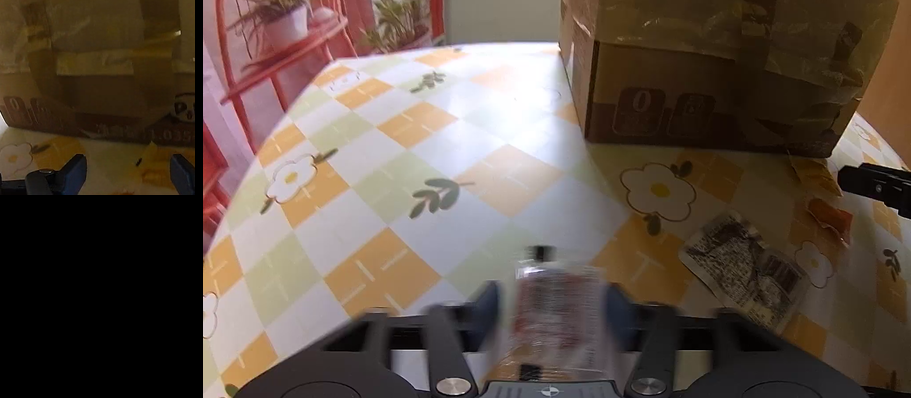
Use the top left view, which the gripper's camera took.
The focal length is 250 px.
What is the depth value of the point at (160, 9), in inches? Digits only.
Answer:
6.3
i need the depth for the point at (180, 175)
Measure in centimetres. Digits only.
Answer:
10.2
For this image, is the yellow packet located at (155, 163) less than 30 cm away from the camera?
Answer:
yes
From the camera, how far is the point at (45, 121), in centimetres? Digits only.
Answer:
28.0
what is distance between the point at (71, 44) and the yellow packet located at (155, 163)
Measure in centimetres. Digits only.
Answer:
12.5
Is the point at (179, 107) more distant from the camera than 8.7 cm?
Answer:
yes
